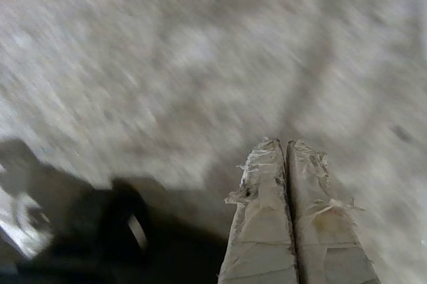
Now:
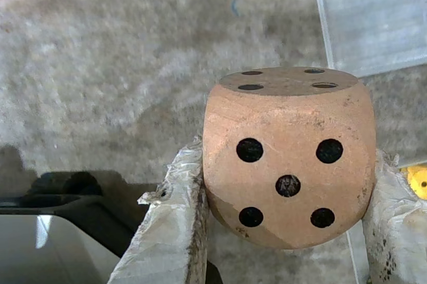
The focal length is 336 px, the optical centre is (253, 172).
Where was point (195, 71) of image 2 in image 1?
[221, 58]
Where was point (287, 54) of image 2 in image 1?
[360, 23]
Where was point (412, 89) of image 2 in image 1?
out of view
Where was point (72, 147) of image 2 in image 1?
[95, 154]
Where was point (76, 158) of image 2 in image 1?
[103, 166]
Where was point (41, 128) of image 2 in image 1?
[55, 135]
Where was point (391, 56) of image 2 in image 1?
out of view
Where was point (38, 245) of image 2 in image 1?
out of view
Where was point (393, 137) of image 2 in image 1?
out of view
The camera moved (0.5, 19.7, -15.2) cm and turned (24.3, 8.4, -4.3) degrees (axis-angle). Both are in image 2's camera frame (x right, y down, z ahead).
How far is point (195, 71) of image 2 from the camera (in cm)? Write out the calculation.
In image 1: (221, 58)
Lens distortion: small
Corrected for the turn = (221, 58) rotated by (-24.3, -8.4, 4.3) degrees = (176, 200)
Disparity in y = 200 - 71 = 129 px
Pixels from centre = 200 - 172 = 28 px
Depth = (focal length * move down - pixels from centre * move ahead) / disparity = (336 * 19.7 - 28 * (-15.2)) / 129 = (6619.2 - (-425.6)) / 129 = 7044.8 / 129 = 54.6 cm
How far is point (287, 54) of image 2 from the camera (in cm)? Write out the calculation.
In image 1: (360, 23)
Lens distortion: small
Corrected for the turn = (360, 23) rotated by (-24.3, -8.4, 4.3) degrees = (305, 182)
Disparity in y = 182 - 54 = 128 px
Pixels from centre = 182 - 172 = 10 px
Depth = (focal length * move down - pixels from centre * move ahead) / disparity = (336 * 19.7 - 10 * (-15.2)) / 128 = (6619.2 - (-152)) / 128 = 6771.2 / 128 = 52.9 cm
